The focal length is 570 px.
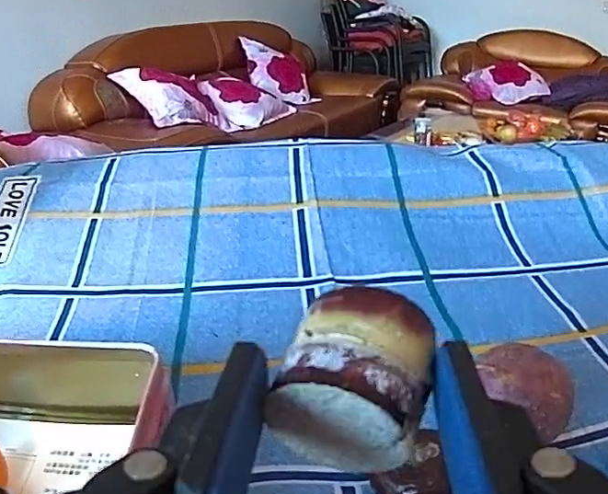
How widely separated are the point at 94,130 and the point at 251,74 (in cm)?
110.5

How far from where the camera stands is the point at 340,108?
9.992 feet

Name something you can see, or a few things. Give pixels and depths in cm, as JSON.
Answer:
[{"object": "open metal tin", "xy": [35, 355], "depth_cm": 23.0}, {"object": "reddish fruit", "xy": [527, 389], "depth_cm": 20.6}]

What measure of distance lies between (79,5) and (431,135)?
6.098 feet

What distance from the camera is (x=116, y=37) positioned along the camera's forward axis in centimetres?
256.8

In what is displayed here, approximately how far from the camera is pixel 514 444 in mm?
84

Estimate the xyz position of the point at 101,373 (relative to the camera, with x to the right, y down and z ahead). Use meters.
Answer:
(-0.090, 0.057, 0.235)

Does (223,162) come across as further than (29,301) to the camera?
Yes

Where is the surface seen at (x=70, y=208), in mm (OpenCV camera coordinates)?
(-182, -28, 410)

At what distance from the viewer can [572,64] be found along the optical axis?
10.810 feet

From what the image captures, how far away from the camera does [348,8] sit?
387.0 cm

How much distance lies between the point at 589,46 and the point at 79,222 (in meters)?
3.869

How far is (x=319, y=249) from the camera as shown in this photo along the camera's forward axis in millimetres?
384

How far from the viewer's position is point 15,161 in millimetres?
1174

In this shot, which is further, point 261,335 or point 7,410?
point 261,335

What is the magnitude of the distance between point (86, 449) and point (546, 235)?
34.9 cm

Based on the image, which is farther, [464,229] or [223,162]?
[223,162]

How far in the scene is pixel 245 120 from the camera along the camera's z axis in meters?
2.504
